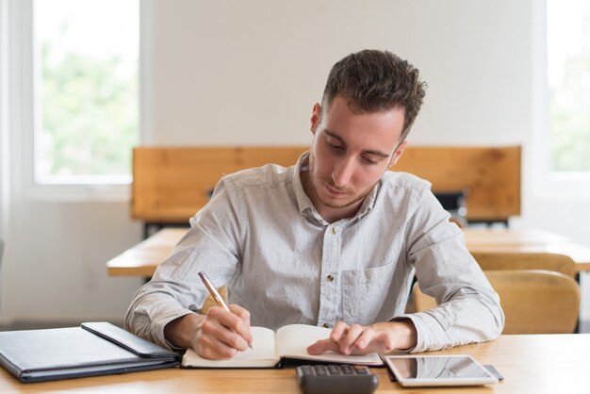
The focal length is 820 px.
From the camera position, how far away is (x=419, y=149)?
189 inches

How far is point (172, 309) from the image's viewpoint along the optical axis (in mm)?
1429

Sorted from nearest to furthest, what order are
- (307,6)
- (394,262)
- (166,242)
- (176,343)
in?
(176,343)
(394,262)
(166,242)
(307,6)

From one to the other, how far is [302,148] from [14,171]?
1751mm

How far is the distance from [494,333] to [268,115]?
138 inches

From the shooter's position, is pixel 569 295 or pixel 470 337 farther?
pixel 569 295

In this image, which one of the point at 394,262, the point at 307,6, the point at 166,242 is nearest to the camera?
the point at 394,262

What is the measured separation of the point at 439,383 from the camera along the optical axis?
1171 millimetres

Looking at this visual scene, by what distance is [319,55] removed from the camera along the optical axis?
4852mm

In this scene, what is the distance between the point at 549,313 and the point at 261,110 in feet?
10.3

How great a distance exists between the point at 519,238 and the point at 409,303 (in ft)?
2.21

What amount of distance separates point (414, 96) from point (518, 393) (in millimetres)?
646

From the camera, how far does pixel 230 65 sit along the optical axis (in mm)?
4859

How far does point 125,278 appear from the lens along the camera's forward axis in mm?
4984

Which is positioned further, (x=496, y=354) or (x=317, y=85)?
(x=317, y=85)

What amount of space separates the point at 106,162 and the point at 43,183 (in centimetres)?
39

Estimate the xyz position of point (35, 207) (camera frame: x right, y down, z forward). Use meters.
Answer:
(-1.57, 0.07, 4.94)

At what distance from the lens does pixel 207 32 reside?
4844 mm

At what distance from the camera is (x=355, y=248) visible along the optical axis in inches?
66.2

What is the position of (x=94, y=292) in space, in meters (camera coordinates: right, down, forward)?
(-1.22, 0.58, 4.99)

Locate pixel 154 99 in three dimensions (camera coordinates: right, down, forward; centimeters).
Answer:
(-84, -58, 487)

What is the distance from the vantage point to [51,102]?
4996 mm

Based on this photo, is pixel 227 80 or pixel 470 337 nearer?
pixel 470 337
